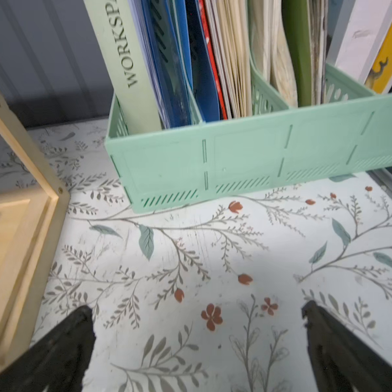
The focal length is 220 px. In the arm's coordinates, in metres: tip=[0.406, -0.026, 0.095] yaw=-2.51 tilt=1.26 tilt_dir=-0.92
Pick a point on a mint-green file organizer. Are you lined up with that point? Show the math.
Mint-green file organizer: at (271, 159)
Spot straight below the gripper: (210, 364)
Offset right in the image ≈ 0.071 m
Offset up in the image ≈ 0.160 m
Image right, in the arm's axes = (cos(yaw), sin(yaw)) = (cos(-2.51), sin(-2.51)) = (-0.807, -0.590)
Image up, in the arm's axes = (-sin(yaw), cos(yaw)) = (0.590, -0.807)
Move = offset right · image right + offset up · image up = 0.071 · (-0.807, -0.590) + 0.160 · (0.590, -0.807) = (0.037, -0.171) m
Goal = tip + move = (0.406, -0.026) + (0.037, -0.171) = (0.443, -0.197) m
Length of the move = √(0.037² + (-0.171)²) = 0.175 m
Lined up (within 0.02 m)? 0.175 ≥ 0.02, so no
